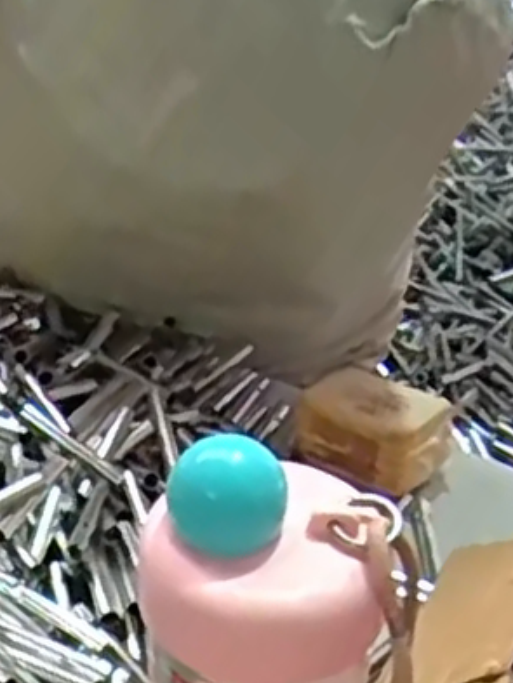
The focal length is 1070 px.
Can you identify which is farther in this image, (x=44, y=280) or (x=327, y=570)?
(x=44, y=280)

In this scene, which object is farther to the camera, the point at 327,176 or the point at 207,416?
the point at 207,416

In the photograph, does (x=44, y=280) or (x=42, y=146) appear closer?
(x=42, y=146)

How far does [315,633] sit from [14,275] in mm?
449

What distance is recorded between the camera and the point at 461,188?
1127 mm

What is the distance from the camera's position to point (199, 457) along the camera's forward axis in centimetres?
38.1

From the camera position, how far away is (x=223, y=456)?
1.228 ft

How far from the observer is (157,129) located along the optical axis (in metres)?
0.577

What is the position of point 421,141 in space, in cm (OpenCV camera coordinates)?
(8.3, -10.0, 55.9)

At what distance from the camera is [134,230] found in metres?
0.630

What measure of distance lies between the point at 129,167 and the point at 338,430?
0.613ft

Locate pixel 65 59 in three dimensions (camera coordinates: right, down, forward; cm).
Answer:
(-10.1, -14.7, 58.1)

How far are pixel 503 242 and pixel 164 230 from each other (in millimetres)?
569

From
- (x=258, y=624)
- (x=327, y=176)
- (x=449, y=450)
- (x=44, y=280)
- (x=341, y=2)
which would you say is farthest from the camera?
(x=44, y=280)

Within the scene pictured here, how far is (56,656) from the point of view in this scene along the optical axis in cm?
45.6

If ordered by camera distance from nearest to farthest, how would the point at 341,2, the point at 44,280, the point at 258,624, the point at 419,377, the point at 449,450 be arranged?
the point at 258,624, the point at 341,2, the point at 449,450, the point at 44,280, the point at 419,377

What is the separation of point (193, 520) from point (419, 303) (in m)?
0.679

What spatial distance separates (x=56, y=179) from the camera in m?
0.625

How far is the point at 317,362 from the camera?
33.48 inches

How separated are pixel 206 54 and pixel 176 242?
0.400 feet

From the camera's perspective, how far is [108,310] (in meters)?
0.719

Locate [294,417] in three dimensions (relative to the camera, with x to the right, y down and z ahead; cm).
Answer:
(2.3, 4.6, 63.9)

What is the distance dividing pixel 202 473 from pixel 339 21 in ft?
0.777
